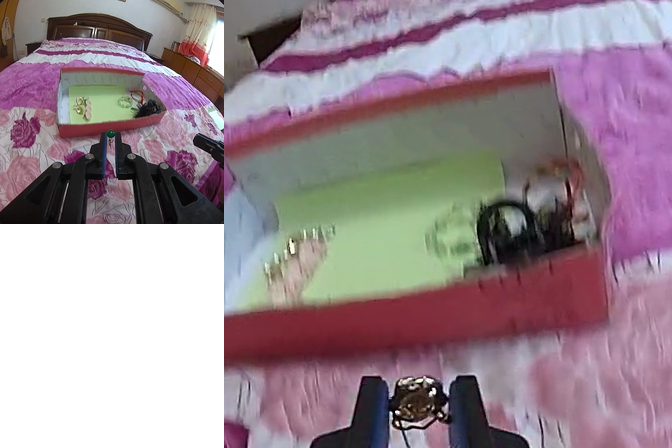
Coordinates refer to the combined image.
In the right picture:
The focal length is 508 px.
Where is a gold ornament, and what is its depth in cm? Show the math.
Position in the image: (418, 401)
Endpoints: (415, 377), (421, 430)
Span in pixels = √((421 - 415)² + (430 - 377)²) = 53 px
True span ≈ 1.3 cm
Distance from the camera = focal length · true span / span in pixels = 508 · 1.3 / 53 = 12.5 cm
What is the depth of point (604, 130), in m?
0.393
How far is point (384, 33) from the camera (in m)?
1.096
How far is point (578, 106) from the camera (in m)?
0.437
